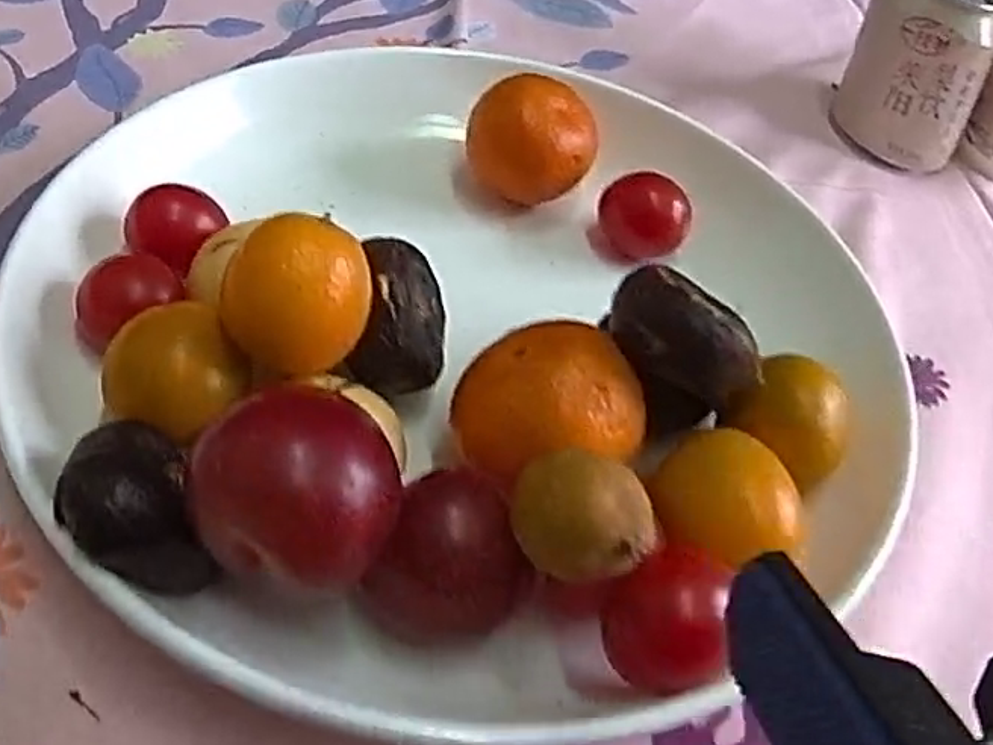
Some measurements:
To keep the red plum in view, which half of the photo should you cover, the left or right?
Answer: right
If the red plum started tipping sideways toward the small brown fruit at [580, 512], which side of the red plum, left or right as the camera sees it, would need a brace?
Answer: right
